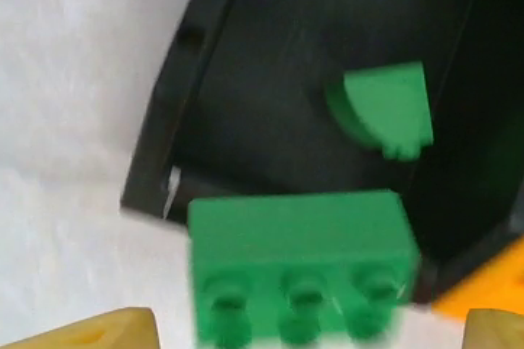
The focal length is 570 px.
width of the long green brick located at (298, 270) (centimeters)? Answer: ~2.6 cm
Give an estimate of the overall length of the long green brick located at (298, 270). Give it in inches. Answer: ~1.5 in
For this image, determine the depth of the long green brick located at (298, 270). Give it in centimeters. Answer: ~9.5 cm
